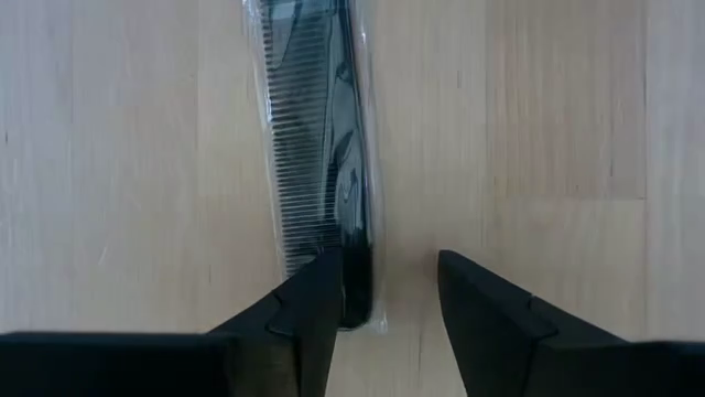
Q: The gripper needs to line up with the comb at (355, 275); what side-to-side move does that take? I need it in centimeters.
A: left 1.0
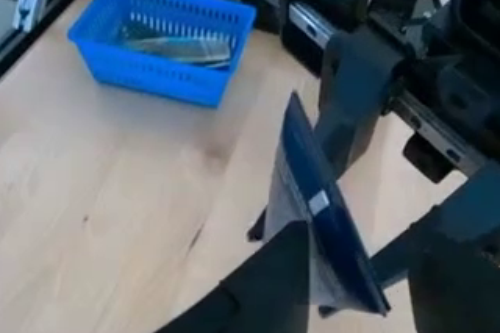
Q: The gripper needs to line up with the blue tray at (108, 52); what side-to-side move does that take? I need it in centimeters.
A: left 20.0
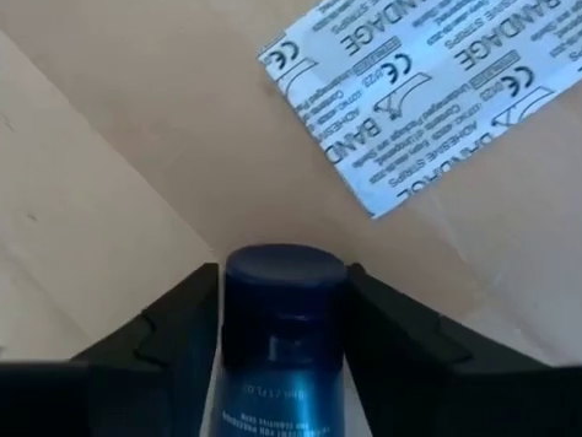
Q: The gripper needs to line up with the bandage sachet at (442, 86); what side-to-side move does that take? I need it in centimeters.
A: right 4.1
